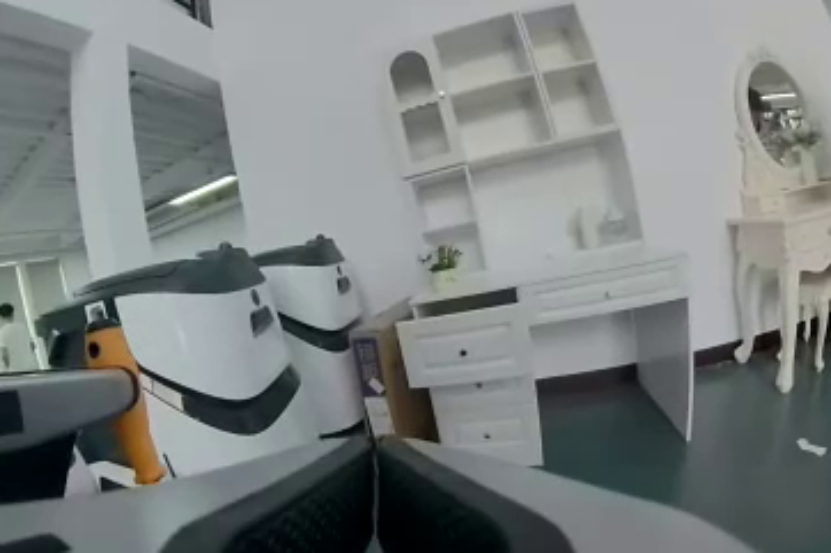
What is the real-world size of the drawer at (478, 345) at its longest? Roughly 370 millimetres.
